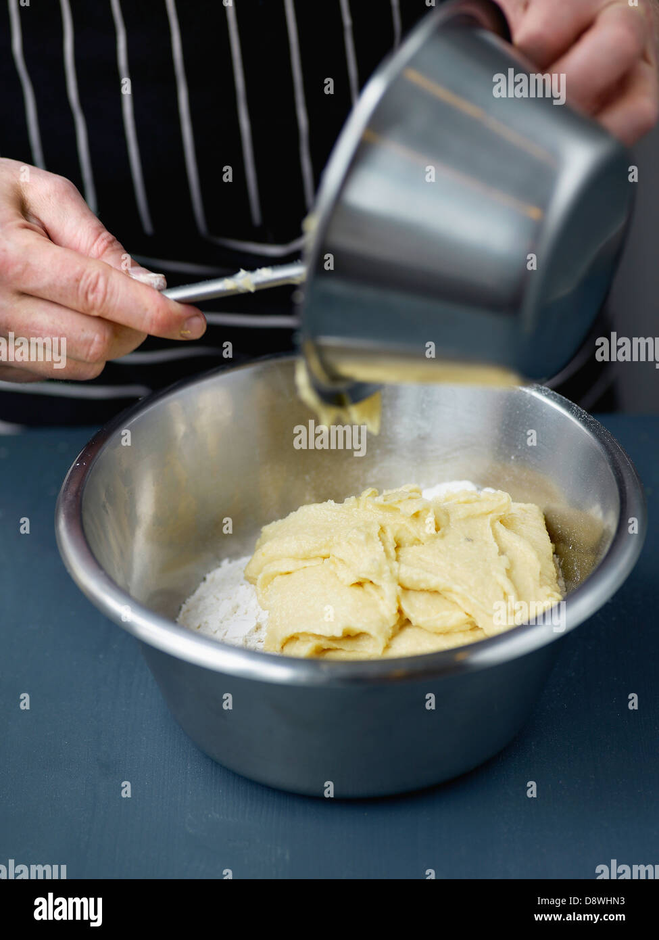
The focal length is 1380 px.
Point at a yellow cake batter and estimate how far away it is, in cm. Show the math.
Pixel: (402, 573)
Opposite edges: (256, 587), (552, 556)
Size in pixels = sqrt((552 - 256)**2 + (587 - 556)**2) = 298 px
Physical size ~ 12.4 cm
Depth = focal length * physical size / size in pixels = 1380 * 12.4 / 298 = 57.4 cm
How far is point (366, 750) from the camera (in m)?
0.512
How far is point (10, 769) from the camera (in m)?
0.568
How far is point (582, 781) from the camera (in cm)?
55.2
